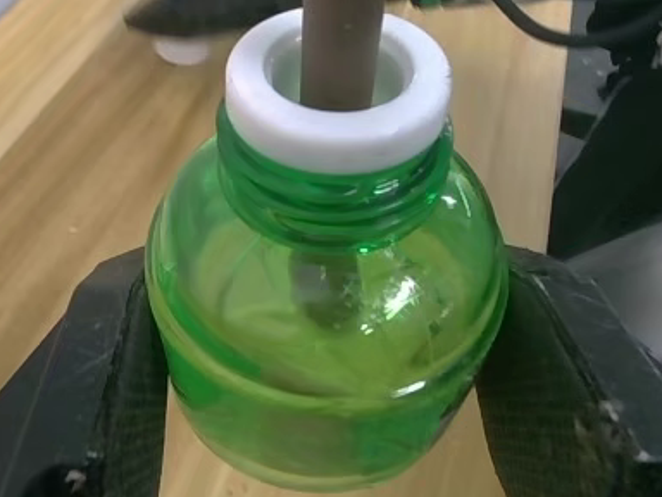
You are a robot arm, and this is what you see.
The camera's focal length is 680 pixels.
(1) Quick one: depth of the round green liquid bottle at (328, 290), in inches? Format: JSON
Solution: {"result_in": 2.7}
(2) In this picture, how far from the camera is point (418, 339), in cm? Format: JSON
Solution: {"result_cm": 7.2}
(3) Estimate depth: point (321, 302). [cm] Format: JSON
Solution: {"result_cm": 6.9}
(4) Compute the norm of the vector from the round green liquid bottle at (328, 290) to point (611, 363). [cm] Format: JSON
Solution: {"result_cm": 2.8}
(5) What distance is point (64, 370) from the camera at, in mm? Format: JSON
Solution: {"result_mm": 65}
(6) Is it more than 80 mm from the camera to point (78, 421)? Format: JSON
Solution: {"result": false}
